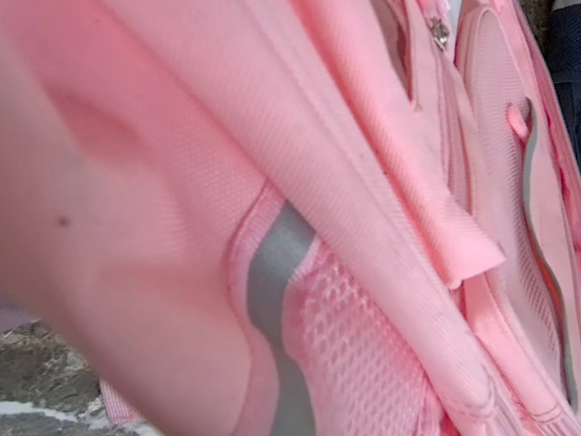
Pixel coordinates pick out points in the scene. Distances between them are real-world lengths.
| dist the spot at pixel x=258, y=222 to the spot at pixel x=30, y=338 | 15.6 centimeters. |
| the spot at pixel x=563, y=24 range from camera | 43.3 centimeters. |
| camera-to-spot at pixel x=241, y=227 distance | 9.7 centimeters. |
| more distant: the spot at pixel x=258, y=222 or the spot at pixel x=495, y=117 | The spot at pixel x=495, y=117. |
